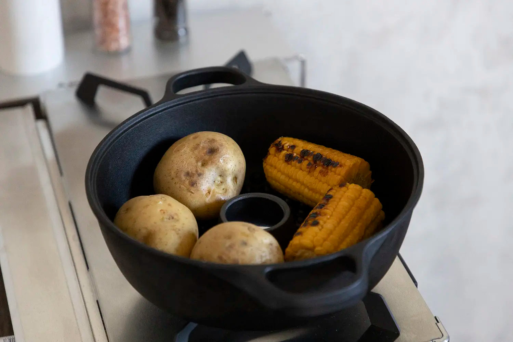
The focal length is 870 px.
Question: Measure the straight-line distance from the potato with brown spot at pixel (237,244) to the point at (32,161). Reply in plain English.
Answer: I'd say 306 mm.

Question: Check: the potato with brown spot at pixel (237,244) nearer than 240 mm to camera? True or false?
Answer: False

Question: What's the as-the-crow-flies distance from the point at (71,208) to the pot side handle at pixel (316,298)? Reply in plain English.
Answer: Estimated: 305 mm.

Question: Find which of the pot side handle at pixel (316,298) and the corn cob at pixel (311,170) lies farther from the camera. Reply in plain English.
Answer: It's the corn cob.

Question: What's the depth of the point at (194,107) in this frame? Reply in plain English.
Answer: Estimated at 751 mm.

Question: Distance of the point at (71,208) from the lens? Reply in plain English.
Answer: Somewhere near 767 mm.

Question: What is the distance between the camera and the point at (32,161)? Reply in plain English.
Answer: Roughly 822 mm from the viewpoint.

Question: How far is the point at (52,251) from me, looking through this camera? Reply in plain English.
Answer: Close to 721 mm.

